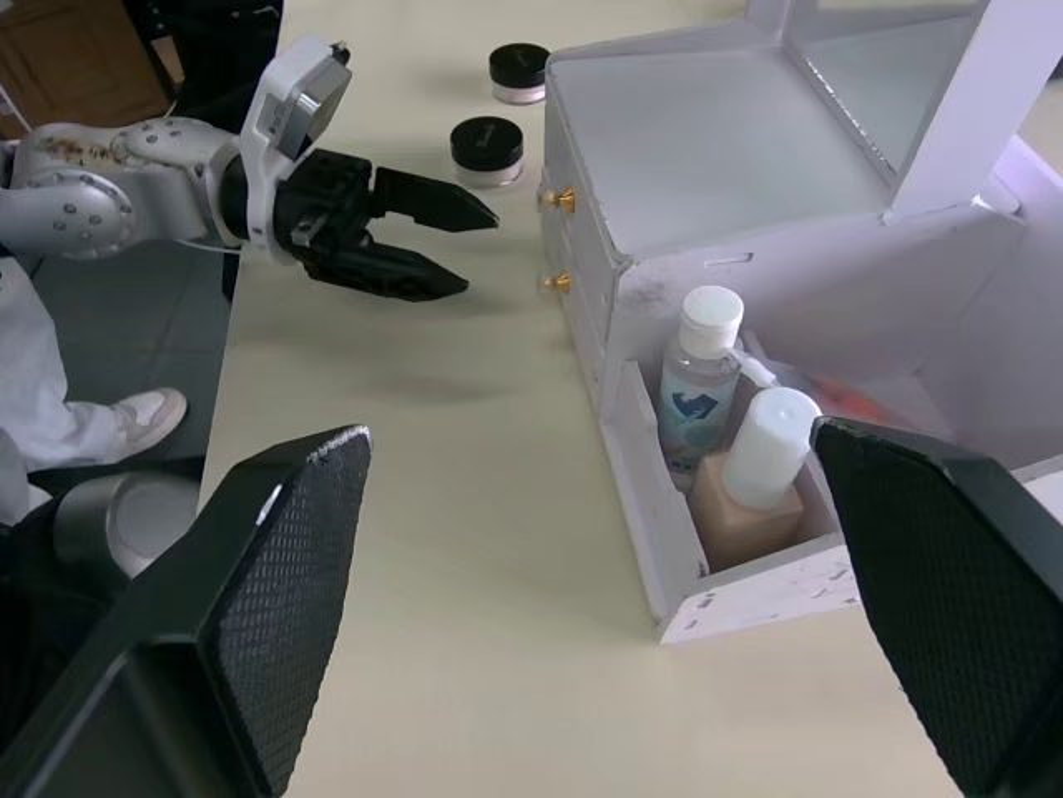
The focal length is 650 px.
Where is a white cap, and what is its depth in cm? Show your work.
Pixel: (769, 449)
Opposite edges: (737, 433), (802, 463)
Apparent span = √((802 - 737)² + (463 - 433)²) = 72 px
Real span ≈ 2.4 cm
Depth = focal length · real span / apparent span = 650 · 2.4 / 72 = 21.7 cm
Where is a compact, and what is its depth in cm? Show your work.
Pixel: (485, 142)
Opposite edges: (452, 152), (522, 152)
Apparent span = 522 - 452 = 70 px
Real span ≈ 4.9 cm
Depth = focal length · real span / apparent span = 650 · 4.9 / 70 = 45.5 cm
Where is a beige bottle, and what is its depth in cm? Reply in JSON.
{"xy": [748, 507], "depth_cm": 24.1}
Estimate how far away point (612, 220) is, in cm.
26.8
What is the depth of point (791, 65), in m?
0.342
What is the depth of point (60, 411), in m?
1.048
